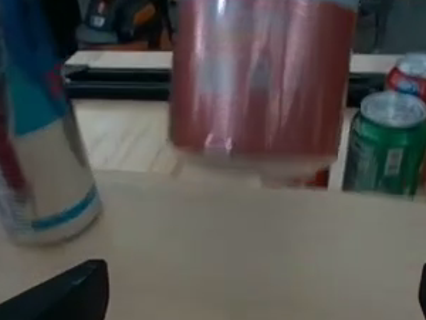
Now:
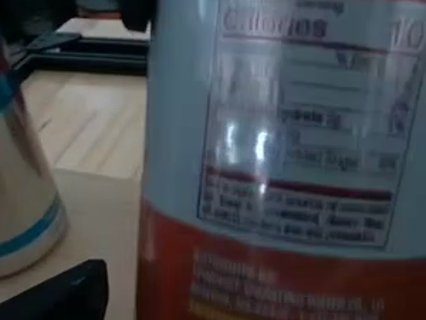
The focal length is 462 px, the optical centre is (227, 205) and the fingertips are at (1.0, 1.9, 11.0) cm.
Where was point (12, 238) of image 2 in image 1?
[66, 210]
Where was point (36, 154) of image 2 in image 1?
[81, 150]
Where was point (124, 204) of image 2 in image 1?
[144, 189]
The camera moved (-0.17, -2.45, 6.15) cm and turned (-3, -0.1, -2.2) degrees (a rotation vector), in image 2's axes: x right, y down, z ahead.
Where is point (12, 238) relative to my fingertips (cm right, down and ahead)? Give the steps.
In image 1: (66, 210)
Lens distortion: small
Corrected for the turn = (66, 210) rotated by (3, 0.1, 2.2) degrees = (67, 180)
Disparity in y = 180 − 238 = -58 px
Pixels from centre = 180 − 205 = -25 px
Depth = (focal length × move down − pixels from centre × move ahead) / disparity = (462 × (-2.45) − (-25) × 6.15) / (-58) = (-1131.9 − (-153.75)) / (-58) = -978.15 / (-58) = 16.9 cm
Right of the camera = (x − centre x) × depth / focal length = (12 − 227) × 16.9 / 462 = -7.9 cm
Down from the camera = (y − centre y) × depth / focal length = (238 − 205) × 16.9 / 462 = 1.2 cm
Offset = (right, down, depth) − fingertips = (-7.9, 1.2, 16.9) − (1.0, 1.9, 11.0) = (-8.9, -0.7, 5.9) cm
Would the fingertips close on that exact spot? no
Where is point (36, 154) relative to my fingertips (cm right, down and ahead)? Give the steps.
In image 1: (81, 150)
Lens distortion: small
Corrected for the turn = (81, 150) rotated by (3, 0.1, 2.2) degrees = (83, 120)
Disparity in x = 83 − 36 = 47 px
Pixels from centre = 83 − 227 = -144 px
Depth = (focal length × move right − pixels from centre × move ahead) / disparity = (462 × (-0.17) − (-144) × 6.15) / 47 = (-78.54 − (-885.6)) / 47 = 807.06 / 47 = 17.2 cm
Right of the camera = (x − centre x) × depth / focal length = (36 − 227) × 17.2 / 462 = -7.1 cm
Down from the camera = (y − centre y) × depth / focal length = (154 − 205) × 17.2 / 462 = -1.9 cm
Offset = (right, down, depth) − fingertips = (-7.1, -1.9, 17.2) − (1.0, 1.9, 11.0) = (-8.1, -3.8, 6.2) cm
Would the fingertips close on that exact spot? no
